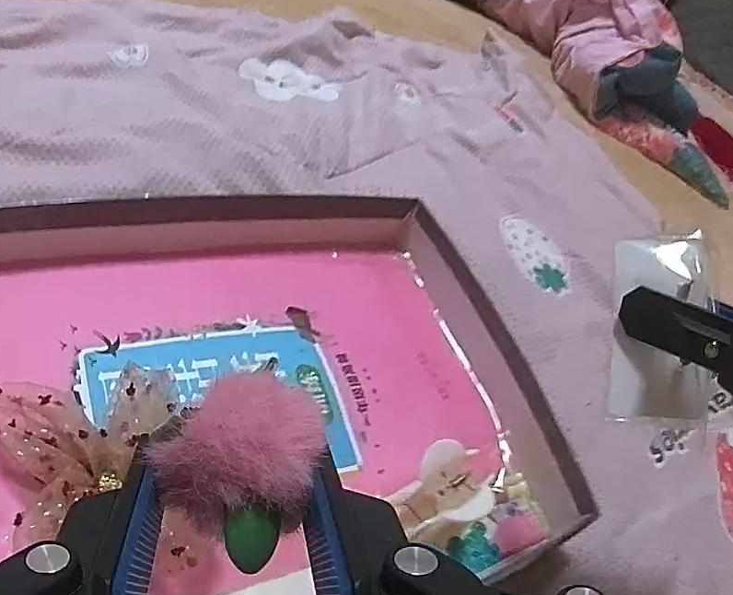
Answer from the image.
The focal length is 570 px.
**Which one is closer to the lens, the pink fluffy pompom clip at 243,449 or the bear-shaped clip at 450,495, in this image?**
The pink fluffy pompom clip.

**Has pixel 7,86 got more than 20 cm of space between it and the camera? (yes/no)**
Yes.

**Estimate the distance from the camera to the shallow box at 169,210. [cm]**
Around 29 cm.

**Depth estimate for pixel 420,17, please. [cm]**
Around 85 cm.

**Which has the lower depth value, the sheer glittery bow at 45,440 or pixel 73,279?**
The sheer glittery bow at 45,440.

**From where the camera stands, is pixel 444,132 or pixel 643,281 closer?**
Pixel 643,281.

